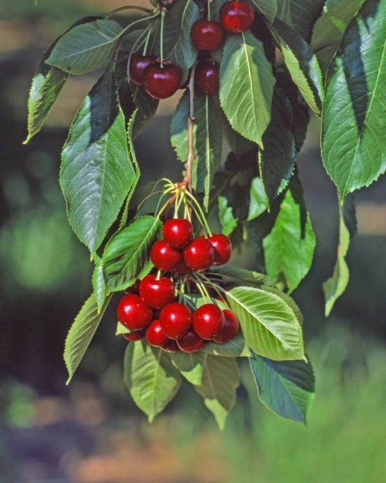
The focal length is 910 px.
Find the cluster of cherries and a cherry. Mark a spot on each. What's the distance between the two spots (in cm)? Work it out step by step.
Cluster of cherries: at (160, 294), depth ≈ 56.2 cm
Cherry: at (208, 321), depth ≈ 55.9 cm
Offset in the image plane ≈ 3.4 cm
Depth offset = 56.2 - 55.9 = 0.3 cm
Distance = √(offset in the image plane² + depth offset²) = √(3.4² + 0.3²) = 3.4 cm
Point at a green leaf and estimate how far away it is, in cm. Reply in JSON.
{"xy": [97, 163], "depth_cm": 55.9}
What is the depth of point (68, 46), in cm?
55.3
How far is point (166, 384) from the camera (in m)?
0.683
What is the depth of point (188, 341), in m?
0.577
